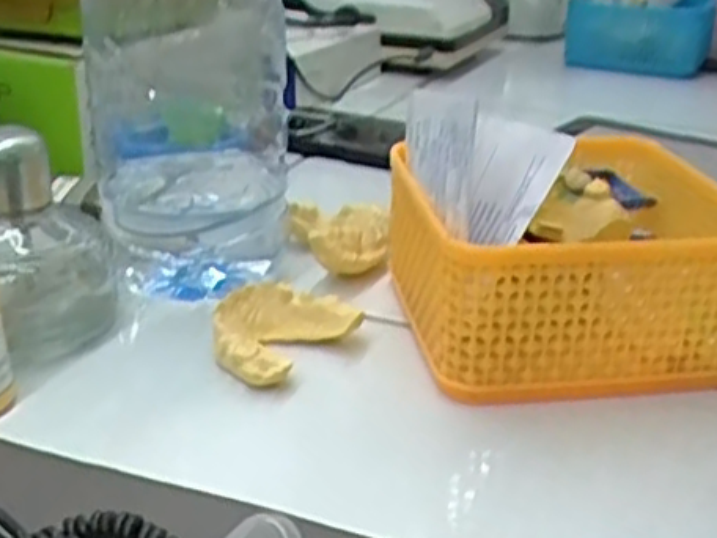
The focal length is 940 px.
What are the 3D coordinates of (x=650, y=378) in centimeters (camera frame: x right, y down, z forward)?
(11.1, 4.2, 35.3)

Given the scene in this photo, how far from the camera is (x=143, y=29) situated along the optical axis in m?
0.379

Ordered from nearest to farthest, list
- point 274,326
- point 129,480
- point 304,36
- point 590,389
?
point 129,480 → point 590,389 → point 274,326 → point 304,36

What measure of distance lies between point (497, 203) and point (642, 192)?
0.376 ft

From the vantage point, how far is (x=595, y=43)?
0.845 m

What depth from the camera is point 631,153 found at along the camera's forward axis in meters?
0.434

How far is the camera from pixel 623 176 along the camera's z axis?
1.450 ft

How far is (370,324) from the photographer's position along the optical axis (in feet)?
1.326

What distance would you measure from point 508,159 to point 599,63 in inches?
21.21

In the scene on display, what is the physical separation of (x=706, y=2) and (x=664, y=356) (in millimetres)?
601

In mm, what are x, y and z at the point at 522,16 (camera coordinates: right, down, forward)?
(188, -289, 1066)

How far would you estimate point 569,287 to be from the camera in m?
0.333

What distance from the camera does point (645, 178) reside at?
17.11 inches

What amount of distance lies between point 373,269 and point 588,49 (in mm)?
494

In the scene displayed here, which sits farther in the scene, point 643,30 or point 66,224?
point 643,30

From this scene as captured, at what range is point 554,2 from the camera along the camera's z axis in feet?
3.159

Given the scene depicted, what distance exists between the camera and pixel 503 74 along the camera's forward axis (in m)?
1.008

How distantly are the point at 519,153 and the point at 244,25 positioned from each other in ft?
0.439

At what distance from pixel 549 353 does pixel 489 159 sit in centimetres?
8.6

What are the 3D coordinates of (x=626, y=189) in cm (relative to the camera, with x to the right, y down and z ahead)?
(12.8, -3.8, 44.2)

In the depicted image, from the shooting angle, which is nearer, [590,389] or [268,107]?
[590,389]

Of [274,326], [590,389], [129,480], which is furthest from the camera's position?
[274,326]

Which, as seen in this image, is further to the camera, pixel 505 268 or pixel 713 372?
pixel 713 372
